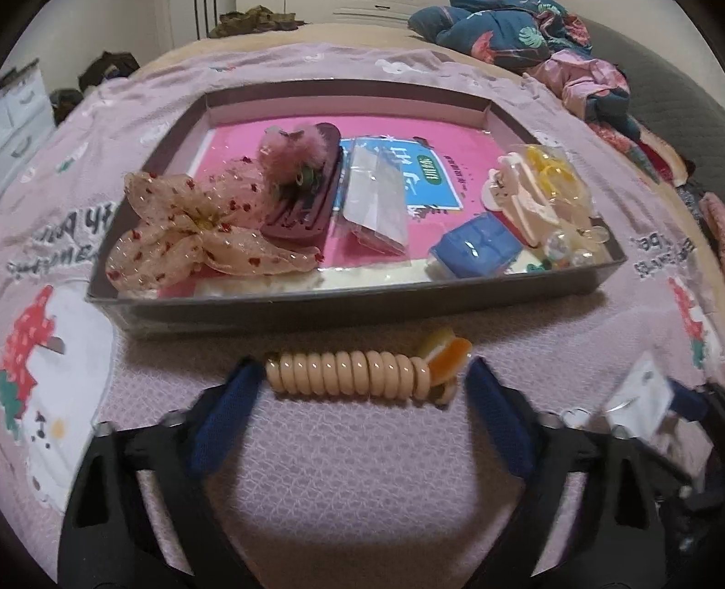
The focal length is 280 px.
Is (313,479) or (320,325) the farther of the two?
(320,325)

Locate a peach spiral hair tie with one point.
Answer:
(353,374)

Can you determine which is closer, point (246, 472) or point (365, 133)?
point (246, 472)

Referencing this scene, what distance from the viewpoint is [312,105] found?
0.221m

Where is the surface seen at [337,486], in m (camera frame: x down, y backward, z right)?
(0.071, -0.087, -0.009)

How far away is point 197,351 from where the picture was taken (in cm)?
10.8

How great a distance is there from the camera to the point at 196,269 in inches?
4.19

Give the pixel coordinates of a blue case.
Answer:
[476, 250]

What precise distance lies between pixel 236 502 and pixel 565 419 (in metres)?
0.155

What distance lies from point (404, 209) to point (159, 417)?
0.168 meters

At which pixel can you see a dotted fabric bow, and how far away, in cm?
(188, 234), 11.0 cm

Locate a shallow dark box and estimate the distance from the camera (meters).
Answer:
[316, 308], 0.098 meters

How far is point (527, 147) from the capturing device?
17.4cm

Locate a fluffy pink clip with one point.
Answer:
(289, 152)

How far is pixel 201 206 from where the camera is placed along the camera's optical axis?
120 millimetres

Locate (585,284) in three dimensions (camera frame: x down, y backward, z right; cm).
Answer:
(-0.5, -13.4, 13.8)

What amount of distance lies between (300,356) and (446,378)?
0.186 feet

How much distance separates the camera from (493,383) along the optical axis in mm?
90

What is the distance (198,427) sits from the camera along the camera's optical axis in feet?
0.210

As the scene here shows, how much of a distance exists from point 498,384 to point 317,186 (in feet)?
0.443

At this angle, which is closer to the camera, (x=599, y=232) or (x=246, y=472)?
(x=246, y=472)

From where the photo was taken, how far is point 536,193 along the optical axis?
0.512 feet
